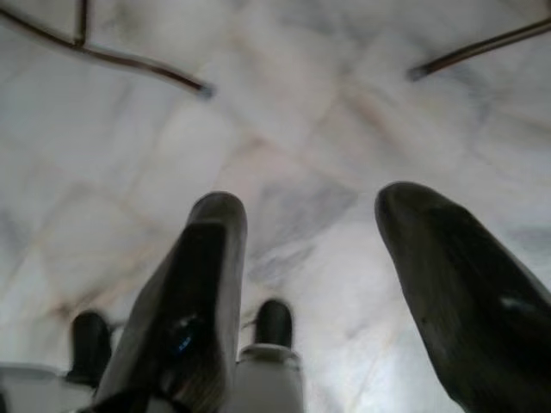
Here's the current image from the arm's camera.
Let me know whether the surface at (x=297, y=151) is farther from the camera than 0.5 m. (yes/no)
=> yes
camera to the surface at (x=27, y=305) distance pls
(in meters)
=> about 0.651 m
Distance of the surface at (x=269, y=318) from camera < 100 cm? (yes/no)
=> yes
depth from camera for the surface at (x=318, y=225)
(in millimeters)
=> about 671 mm
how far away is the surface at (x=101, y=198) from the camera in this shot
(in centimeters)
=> about 69.8 cm
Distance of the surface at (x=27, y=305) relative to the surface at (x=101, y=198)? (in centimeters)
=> about 24.0 cm
